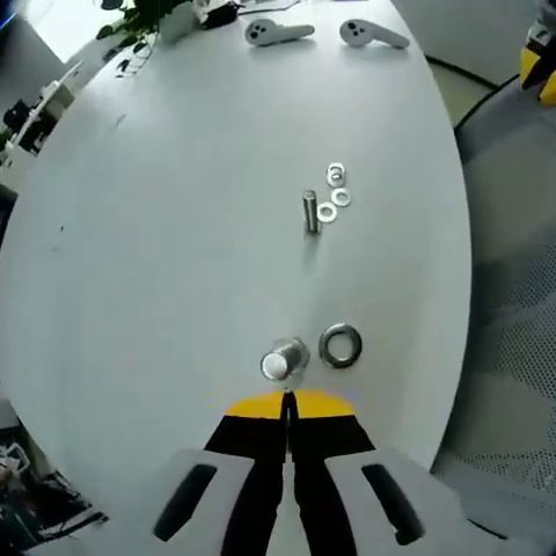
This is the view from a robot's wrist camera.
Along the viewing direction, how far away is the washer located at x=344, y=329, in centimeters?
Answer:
20.5
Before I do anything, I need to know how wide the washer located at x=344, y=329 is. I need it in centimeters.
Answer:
3.8
